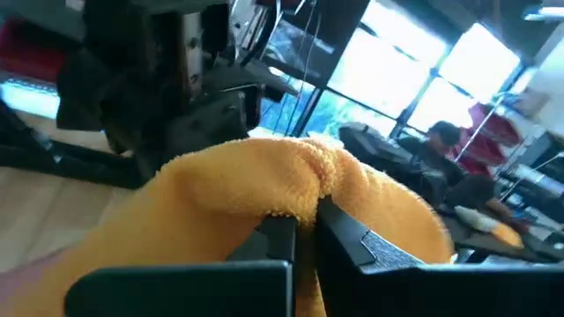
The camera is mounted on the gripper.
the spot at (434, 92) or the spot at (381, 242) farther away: the spot at (434, 92)
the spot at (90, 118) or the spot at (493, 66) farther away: the spot at (493, 66)
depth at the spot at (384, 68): 3.60 metres
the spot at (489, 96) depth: 3.73 metres
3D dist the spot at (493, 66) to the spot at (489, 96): 0.38 metres
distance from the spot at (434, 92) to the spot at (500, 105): 0.78 metres
